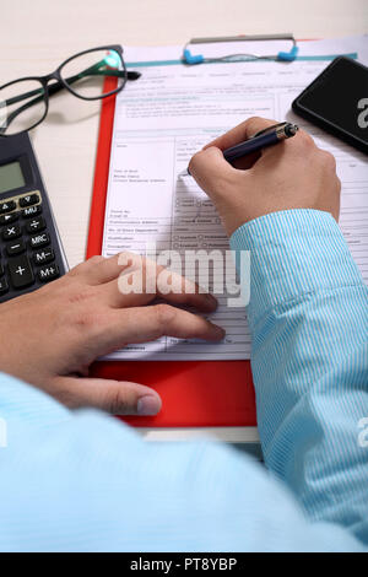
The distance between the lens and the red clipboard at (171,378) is 448 mm.
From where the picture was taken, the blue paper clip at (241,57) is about 579 mm away.
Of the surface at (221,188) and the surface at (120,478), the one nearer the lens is the surface at (120,478).
